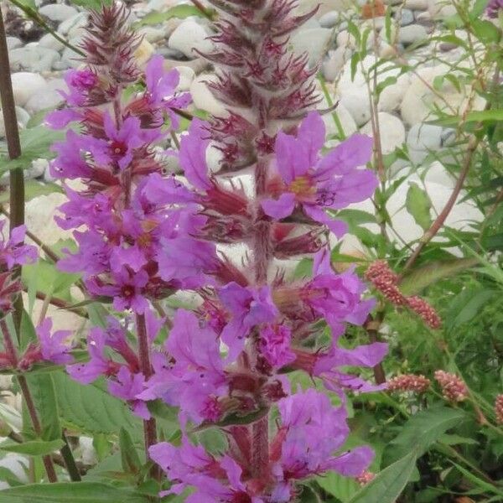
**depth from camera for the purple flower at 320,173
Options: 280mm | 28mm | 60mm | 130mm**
280mm

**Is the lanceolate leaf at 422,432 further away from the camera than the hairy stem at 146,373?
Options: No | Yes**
Yes

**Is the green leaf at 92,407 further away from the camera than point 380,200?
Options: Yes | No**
No

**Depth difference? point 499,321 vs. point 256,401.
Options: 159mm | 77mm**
159mm

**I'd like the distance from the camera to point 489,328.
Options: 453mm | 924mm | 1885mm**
453mm

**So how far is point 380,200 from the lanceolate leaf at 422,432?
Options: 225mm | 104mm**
104mm

